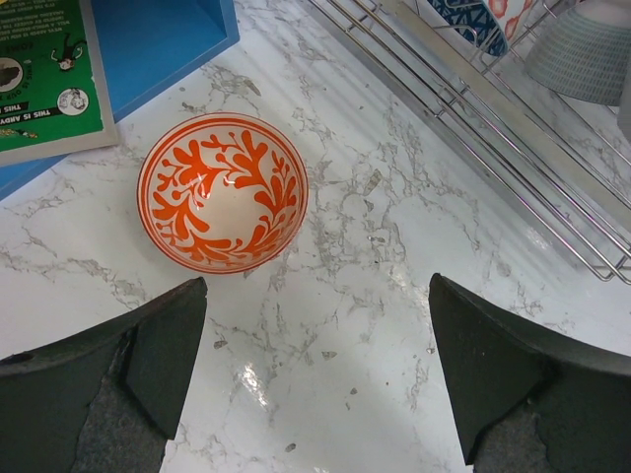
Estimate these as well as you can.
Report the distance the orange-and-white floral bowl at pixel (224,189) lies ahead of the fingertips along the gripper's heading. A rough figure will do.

6 in

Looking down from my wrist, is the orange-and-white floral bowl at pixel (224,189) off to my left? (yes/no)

Yes

